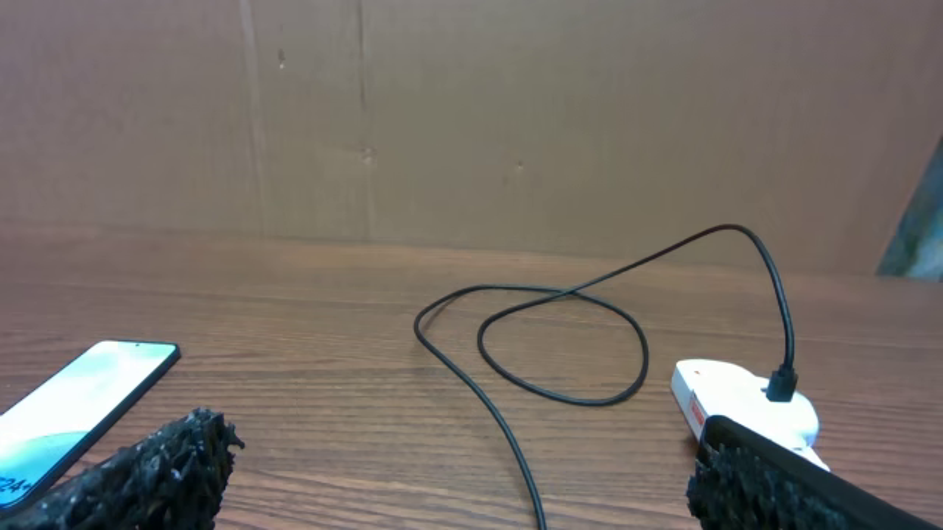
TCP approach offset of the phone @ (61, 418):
0.180 meters
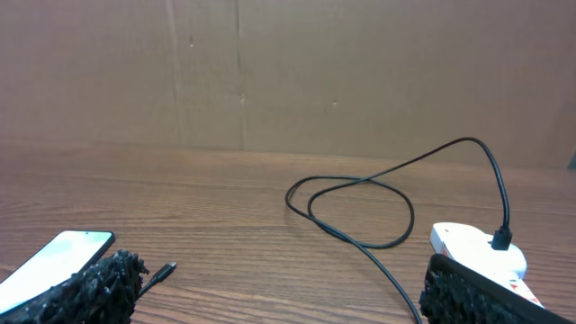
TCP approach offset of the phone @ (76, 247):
0.208 meters
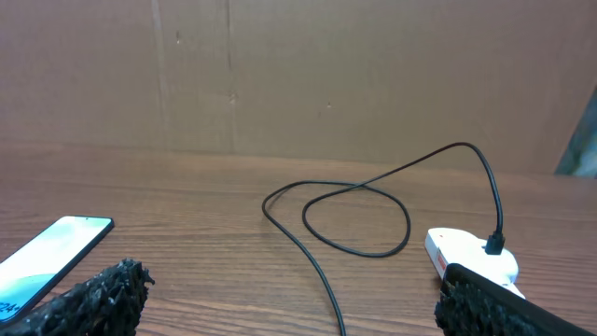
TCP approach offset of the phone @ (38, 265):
0.180 meters
